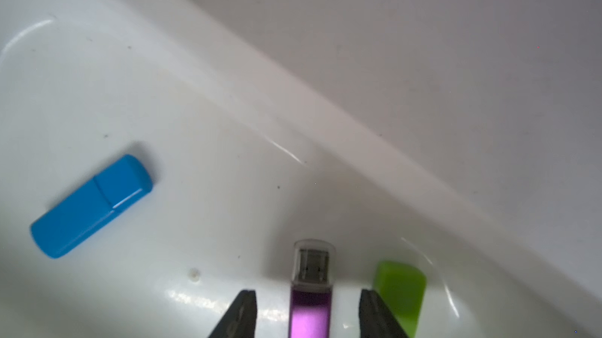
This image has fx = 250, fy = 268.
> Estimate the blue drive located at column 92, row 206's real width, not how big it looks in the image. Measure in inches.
Width-wise, the blue drive located at column 92, row 206 comes in at 0.7 inches.
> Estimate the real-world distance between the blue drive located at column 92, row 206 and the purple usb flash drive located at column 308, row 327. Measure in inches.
The vector from the blue drive located at column 92, row 206 to the purple usb flash drive located at column 308, row 327 has a length of 3.9 inches.
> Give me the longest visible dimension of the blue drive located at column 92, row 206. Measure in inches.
Measured end to end, the blue drive located at column 92, row 206 is approximately 2.1 inches.
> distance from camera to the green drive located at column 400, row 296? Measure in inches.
The green drive located at column 400, row 296 has a depth from the camera of 4.0 inches.
